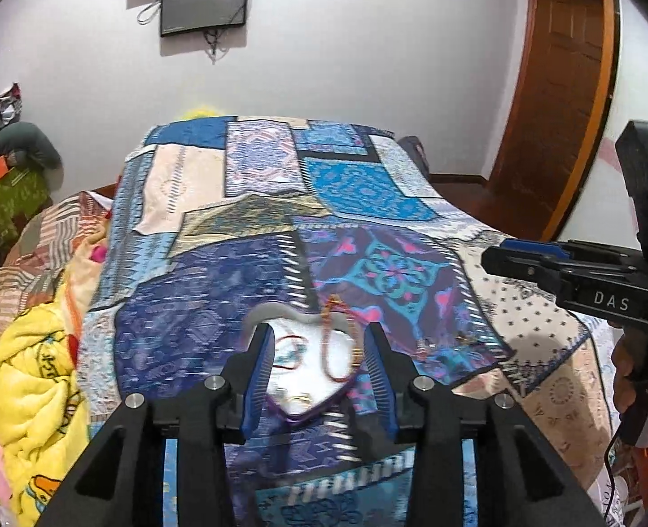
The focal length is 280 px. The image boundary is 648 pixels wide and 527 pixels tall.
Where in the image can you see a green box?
[1, 206]

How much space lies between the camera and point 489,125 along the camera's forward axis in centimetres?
166.1

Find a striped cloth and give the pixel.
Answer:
[28, 259]

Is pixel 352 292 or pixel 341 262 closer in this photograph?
pixel 352 292

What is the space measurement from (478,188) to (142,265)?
2.33 meters

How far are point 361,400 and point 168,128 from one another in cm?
72.3

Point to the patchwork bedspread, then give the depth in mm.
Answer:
(274, 223), 341 mm

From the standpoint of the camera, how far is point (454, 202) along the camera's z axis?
5.656 feet

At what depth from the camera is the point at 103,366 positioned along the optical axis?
0.651 ft

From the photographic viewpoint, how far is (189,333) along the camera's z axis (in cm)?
21.7

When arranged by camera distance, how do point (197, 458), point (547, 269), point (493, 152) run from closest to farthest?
point (197, 458)
point (547, 269)
point (493, 152)

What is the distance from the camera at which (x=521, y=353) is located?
0.24 meters

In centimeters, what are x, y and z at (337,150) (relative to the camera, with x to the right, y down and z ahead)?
(3.4, -28.9, 66.8)

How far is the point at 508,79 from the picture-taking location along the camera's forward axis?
1.38 m

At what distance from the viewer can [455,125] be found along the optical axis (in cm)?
159.4

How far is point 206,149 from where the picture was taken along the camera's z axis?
0.56m

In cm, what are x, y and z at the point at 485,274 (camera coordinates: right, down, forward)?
(21.1, 1.4, 31.8)

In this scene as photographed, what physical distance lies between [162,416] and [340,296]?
219 millimetres

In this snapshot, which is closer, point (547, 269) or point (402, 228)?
point (547, 269)

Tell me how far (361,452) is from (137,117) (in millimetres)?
1520
